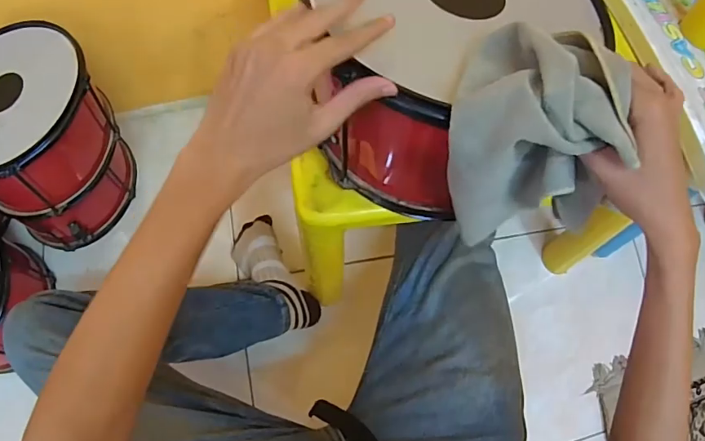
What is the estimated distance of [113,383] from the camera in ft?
0.89

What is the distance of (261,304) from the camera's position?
712 mm

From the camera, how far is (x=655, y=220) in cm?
29.1

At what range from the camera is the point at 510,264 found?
91.3 cm

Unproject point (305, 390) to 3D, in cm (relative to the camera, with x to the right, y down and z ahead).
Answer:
(-8.2, 30.5, 86.8)

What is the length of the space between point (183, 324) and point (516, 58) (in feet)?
1.68

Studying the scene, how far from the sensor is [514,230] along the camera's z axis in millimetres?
902

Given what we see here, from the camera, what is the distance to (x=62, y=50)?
60.2 cm

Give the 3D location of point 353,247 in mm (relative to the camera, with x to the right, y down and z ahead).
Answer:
(2, 46, 860)

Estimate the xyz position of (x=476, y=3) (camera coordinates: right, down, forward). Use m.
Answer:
(0.104, -0.178, 0.377)

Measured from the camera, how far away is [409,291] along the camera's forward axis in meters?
0.62

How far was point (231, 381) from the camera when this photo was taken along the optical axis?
0.79 meters

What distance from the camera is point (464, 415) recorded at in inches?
18.71
